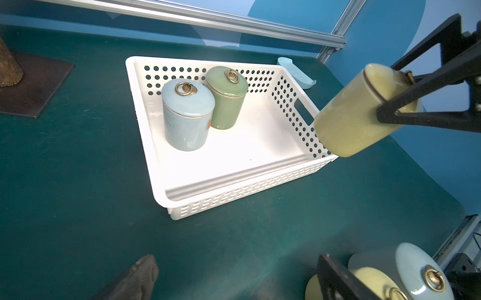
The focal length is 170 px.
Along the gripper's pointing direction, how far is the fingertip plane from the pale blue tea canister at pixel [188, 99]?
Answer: About 18.8 centimetres
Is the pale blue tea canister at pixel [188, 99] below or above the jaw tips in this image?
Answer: Above
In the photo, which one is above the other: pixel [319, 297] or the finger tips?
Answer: The finger tips
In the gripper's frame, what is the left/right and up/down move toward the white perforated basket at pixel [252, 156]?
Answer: 3.1 centimetres to the right / 5.6 centimetres down
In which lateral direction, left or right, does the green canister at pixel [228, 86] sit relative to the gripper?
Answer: Left
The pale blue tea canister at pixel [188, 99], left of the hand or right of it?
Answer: Left
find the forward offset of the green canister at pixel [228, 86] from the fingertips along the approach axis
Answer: About 24.7 centimetres
